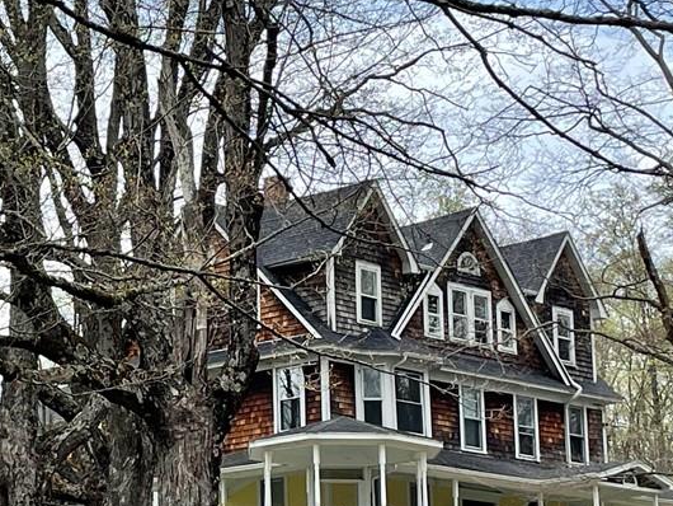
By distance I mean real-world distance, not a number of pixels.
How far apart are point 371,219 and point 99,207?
2.97 meters

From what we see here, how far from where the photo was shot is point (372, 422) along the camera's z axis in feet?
95.8

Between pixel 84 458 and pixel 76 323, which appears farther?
pixel 84 458

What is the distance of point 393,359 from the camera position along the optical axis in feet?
94.5

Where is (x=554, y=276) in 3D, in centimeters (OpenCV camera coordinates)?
(587, 64, 3635)

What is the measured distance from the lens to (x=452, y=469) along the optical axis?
2874cm

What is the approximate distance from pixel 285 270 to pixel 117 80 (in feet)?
43.8

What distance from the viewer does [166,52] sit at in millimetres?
5467

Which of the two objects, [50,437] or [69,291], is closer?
[69,291]

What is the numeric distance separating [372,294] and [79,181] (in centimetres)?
1828

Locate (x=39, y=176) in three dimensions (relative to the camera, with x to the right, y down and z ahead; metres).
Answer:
(-2.82, -0.73, 12.36)

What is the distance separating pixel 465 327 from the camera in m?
32.2

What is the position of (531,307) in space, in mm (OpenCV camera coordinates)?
(5008, 1400, 34590)

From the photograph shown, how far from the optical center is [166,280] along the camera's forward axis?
10689 mm

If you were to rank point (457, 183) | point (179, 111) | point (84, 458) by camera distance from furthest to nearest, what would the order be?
point (84, 458)
point (179, 111)
point (457, 183)

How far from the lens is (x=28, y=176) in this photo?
11.9 m

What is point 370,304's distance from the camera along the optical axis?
30.1 meters

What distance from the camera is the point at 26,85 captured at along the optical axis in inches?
514

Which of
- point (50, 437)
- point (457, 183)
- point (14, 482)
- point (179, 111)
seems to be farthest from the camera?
point (50, 437)

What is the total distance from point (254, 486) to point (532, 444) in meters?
7.39

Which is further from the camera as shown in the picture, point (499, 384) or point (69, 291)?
point (499, 384)

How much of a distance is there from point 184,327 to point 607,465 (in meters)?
19.2

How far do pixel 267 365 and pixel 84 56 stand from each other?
14532 mm
